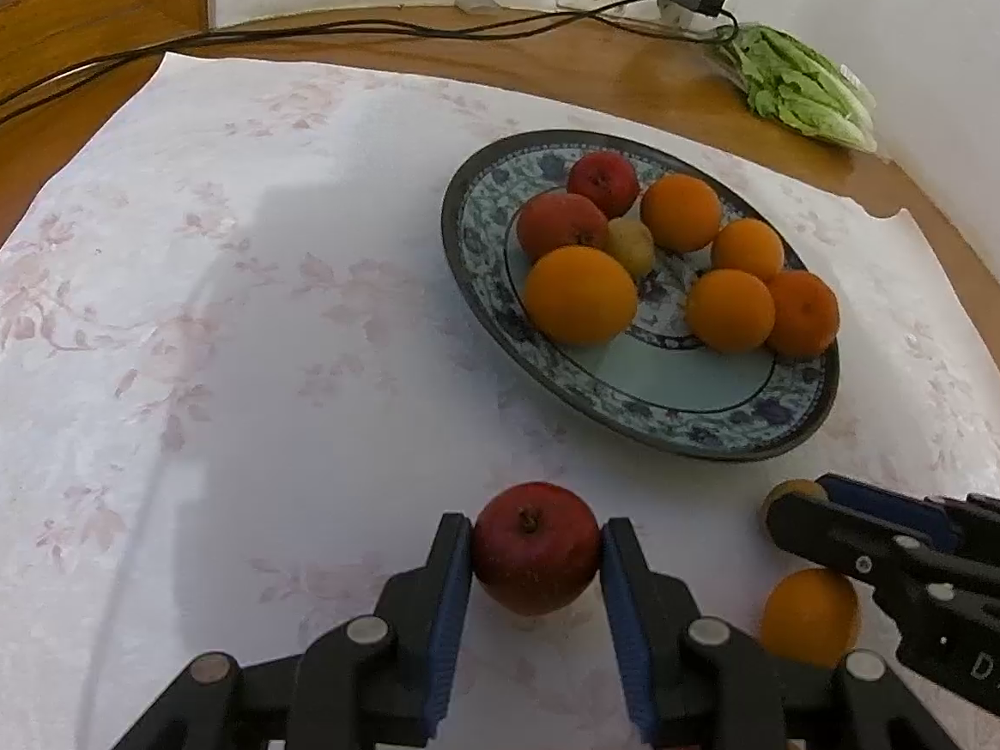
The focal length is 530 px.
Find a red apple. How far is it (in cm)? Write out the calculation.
Pixel: (536, 539)
Endpoints: (489, 593), (582, 500)
Size in pixels = √((582 − 489)² + (593 − 500)²) = 132 px
True size ≈ 2.9 cm
Depth = focal length × true size ÷ size in pixels = 530 × 2.9 ÷ 132 = 11.6 cm
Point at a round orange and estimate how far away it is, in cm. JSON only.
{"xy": [731, 315], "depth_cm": 18.1}
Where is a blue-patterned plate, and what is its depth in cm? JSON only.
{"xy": [655, 384], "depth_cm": 18.0}
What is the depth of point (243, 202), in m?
0.180
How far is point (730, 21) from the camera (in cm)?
42.6
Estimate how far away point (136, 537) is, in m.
0.109
